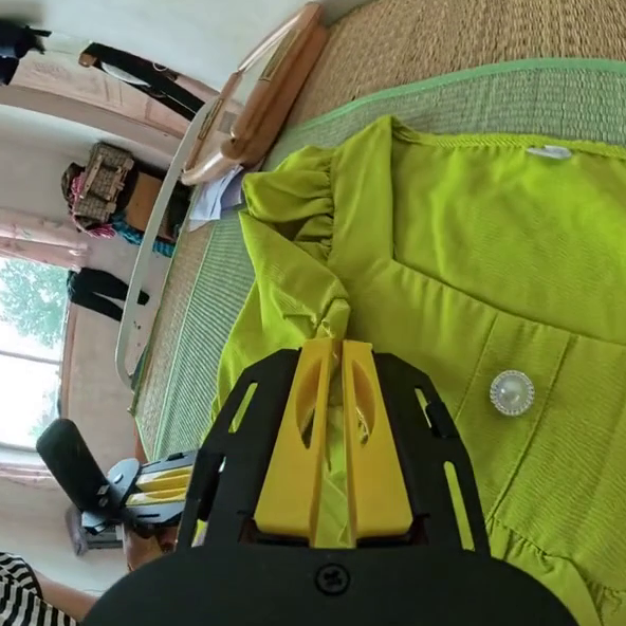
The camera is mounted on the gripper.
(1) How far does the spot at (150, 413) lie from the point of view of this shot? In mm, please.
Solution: About 687 mm
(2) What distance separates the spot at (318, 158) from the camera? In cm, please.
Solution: About 26.9 cm
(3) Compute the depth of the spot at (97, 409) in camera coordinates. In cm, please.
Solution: About 290.1 cm
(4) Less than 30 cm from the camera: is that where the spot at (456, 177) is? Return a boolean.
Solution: True
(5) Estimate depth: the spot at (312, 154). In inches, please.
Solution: About 11.1 in
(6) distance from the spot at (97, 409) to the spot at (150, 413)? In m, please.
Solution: About 3.210 m
